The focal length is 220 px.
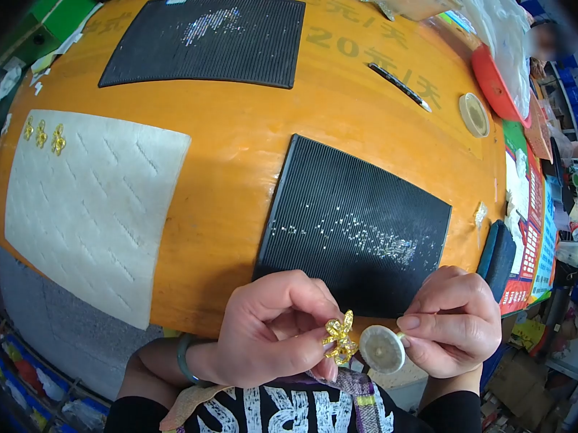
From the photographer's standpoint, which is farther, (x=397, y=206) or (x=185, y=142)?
(x=397, y=206)

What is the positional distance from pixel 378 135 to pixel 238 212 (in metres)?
0.149

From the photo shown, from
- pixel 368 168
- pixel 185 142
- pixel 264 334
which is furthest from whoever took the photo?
pixel 368 168

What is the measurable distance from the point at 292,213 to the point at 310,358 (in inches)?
4.27

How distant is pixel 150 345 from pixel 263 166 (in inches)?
10.62

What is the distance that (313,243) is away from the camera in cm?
18.0

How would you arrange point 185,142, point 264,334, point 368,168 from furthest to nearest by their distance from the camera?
point 368,168 > point 185,142 > point 264,334

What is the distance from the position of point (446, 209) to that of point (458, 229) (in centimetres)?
4.6

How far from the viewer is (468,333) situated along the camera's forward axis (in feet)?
0.255

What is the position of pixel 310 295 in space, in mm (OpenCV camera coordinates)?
(12, 43, 116)

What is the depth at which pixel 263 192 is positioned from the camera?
0.570ft

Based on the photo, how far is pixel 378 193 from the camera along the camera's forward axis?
191 mm

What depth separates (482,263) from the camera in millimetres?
229

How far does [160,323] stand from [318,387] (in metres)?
0.162

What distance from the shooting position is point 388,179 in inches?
7.64

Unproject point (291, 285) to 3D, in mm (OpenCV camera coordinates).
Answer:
(2, 38, 119)

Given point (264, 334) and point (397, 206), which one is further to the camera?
point (397, 206)

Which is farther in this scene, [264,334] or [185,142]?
[185,142]

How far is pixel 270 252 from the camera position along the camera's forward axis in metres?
0.173

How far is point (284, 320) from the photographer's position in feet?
0.470

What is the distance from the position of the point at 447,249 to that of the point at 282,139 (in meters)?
0.228

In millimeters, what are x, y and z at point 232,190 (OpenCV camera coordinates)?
(-44, -21, 169)

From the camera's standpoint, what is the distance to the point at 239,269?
0.173 metres
